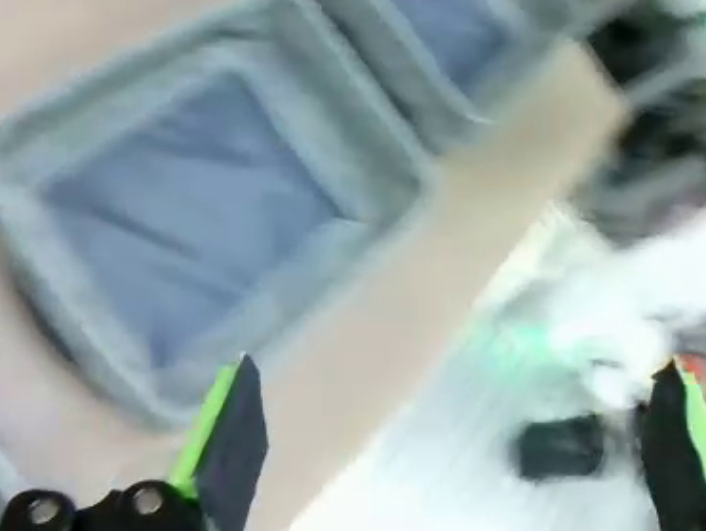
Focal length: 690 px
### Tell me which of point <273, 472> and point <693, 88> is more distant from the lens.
point <693, 88>

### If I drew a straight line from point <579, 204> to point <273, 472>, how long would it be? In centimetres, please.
185.1 centimeters

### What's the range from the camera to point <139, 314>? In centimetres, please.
46.9 centimeters

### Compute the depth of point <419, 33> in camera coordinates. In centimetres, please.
68.8 centimeters

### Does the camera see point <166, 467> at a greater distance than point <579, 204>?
no

